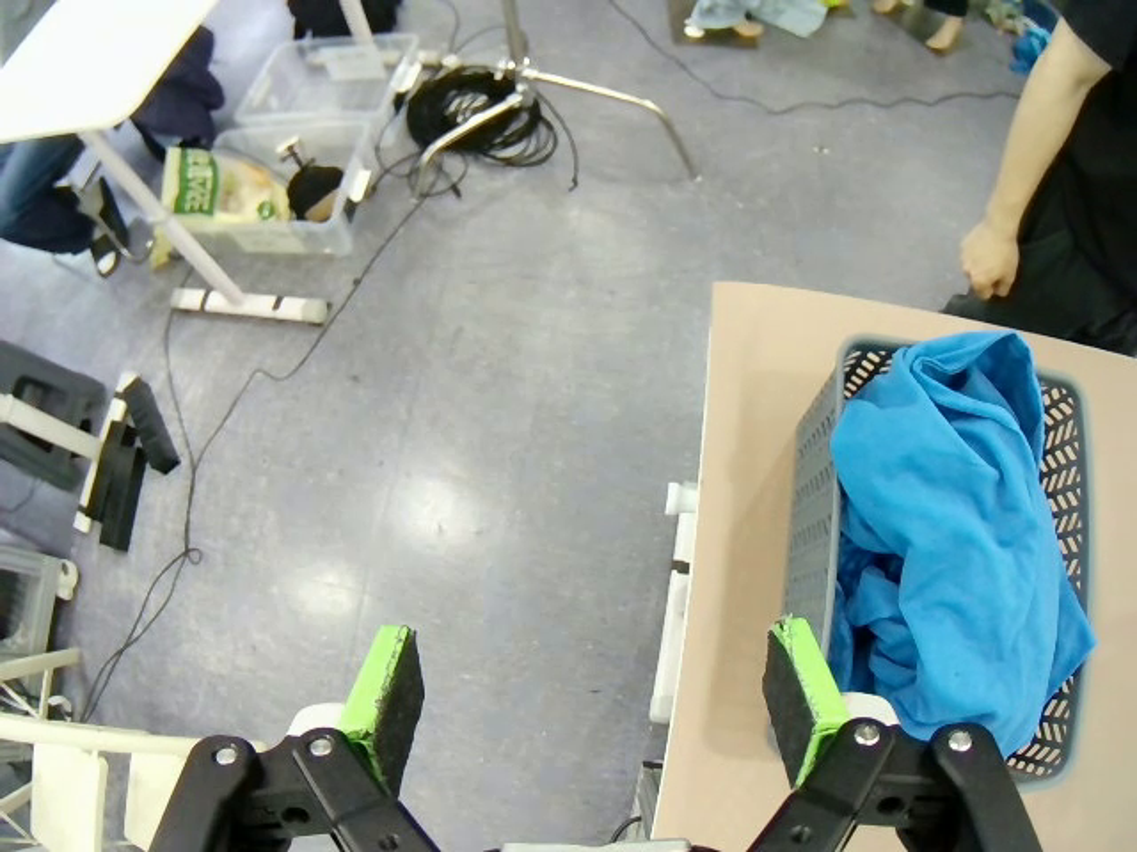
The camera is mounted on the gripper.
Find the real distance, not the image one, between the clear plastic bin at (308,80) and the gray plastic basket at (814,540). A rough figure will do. 214 centimetres
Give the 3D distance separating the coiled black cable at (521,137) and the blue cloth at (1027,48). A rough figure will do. 203 centimetres
